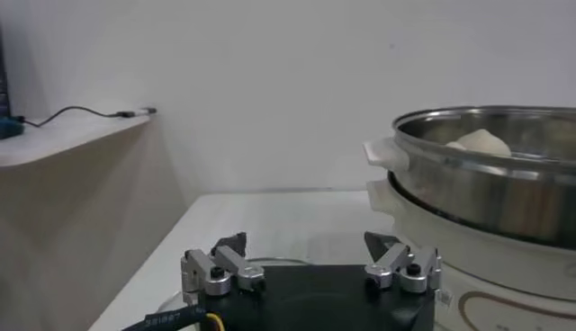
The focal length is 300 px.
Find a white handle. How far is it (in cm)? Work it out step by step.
Position in the image: (387, 156)
Endpoints: (366, 154), (407, 154)
Span in pixels = 407 - 366 = 41 px
Actual span ≈ 4.6 cm
Distance from the camera = focal length * actual span / span in pixels = 300 * 4.6 / 41 = 33.7 cm
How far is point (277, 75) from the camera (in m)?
0.644
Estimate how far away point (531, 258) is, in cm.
24.8
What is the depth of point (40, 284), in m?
0.877
